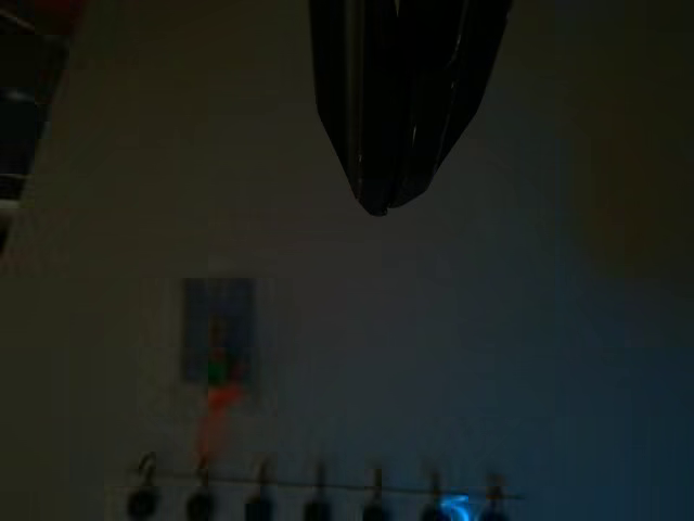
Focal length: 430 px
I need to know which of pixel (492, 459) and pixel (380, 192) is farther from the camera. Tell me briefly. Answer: Pixel (492, 459), by depth.
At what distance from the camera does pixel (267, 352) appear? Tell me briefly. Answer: It's 36.1 centimeters away.
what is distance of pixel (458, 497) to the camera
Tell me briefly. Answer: The depth is 33.7 centimeters.
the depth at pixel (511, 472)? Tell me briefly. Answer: About 33.8 centimeters from the camera.
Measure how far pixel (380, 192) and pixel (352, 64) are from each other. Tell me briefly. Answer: Somewhere around 2.9 centimeters.
